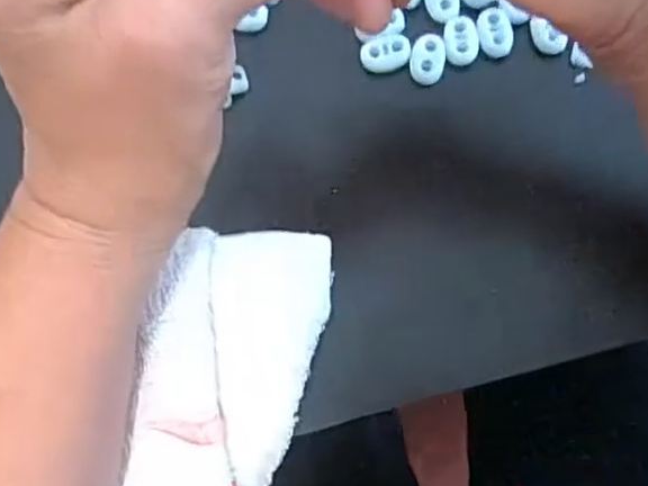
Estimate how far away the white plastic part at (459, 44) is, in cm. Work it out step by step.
Endpoints: (461, 15), (461, 67)
True size ≈ 2.3 cm
Apparent size = 67 - 15 = 52 px
Focal length ≈ 690 px
Distance = focal length · true size / apparent size = 690 · 2.3 / 52 = 30.5 cm
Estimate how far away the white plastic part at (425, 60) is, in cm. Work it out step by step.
Endpoints: (426, 33), (426, 86)
True size ≈ 2.3 cm
Apparent size = 86 - 33 = 53 px
Distance = focal length · true size / apparent size = 690 · 2.3 / 53 = 29.9 cm
